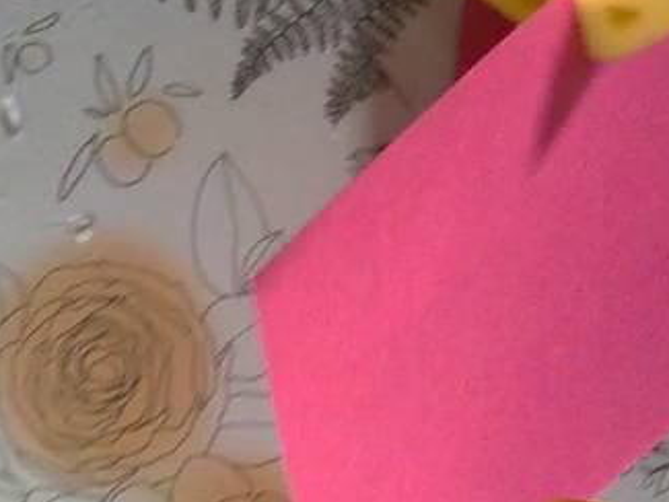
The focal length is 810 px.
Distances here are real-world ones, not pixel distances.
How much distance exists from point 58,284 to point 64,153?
0.024 m

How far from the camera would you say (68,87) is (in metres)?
0.140

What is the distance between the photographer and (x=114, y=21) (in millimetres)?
144

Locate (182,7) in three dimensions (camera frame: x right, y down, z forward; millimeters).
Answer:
(-29, -46, 149)

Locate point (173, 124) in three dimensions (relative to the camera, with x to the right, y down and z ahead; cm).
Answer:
(-2.9, -2.3, 14.4)

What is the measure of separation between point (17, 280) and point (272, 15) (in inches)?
2.73

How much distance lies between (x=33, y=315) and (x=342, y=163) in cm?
6.3

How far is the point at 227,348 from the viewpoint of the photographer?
0.461ft

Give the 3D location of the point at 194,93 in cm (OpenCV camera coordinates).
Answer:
(-2.6, -2.9, 14.7)

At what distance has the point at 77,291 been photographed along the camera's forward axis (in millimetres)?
134

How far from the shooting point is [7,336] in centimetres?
12.9

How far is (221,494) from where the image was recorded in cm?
13.6

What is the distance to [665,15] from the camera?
101 mm

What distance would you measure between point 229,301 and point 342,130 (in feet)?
0.130

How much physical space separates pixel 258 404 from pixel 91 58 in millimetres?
69

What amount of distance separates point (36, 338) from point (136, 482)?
30 mm

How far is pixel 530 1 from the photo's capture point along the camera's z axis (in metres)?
0.116

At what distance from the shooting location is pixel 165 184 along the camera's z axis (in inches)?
5.60
